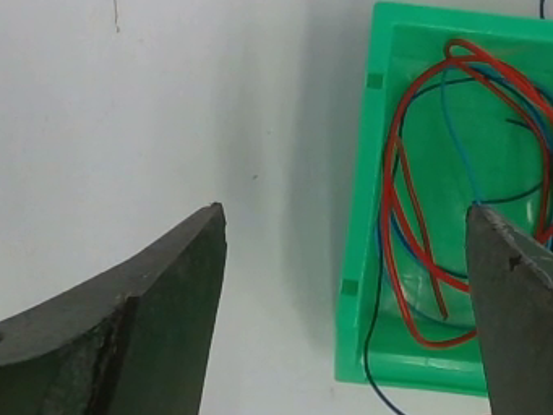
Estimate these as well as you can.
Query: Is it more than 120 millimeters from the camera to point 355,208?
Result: yes
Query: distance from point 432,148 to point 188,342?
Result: 24.7 centimeters
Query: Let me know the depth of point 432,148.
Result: 34.1 centimeters
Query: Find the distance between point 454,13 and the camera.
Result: 26.1 centimeters
